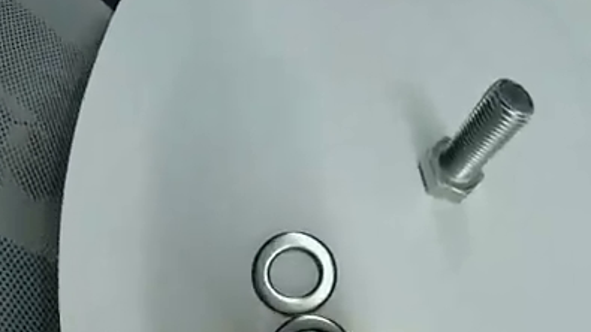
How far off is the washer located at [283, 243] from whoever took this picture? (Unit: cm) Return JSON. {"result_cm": 14.0}
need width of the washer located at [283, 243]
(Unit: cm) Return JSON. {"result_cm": 3.6}
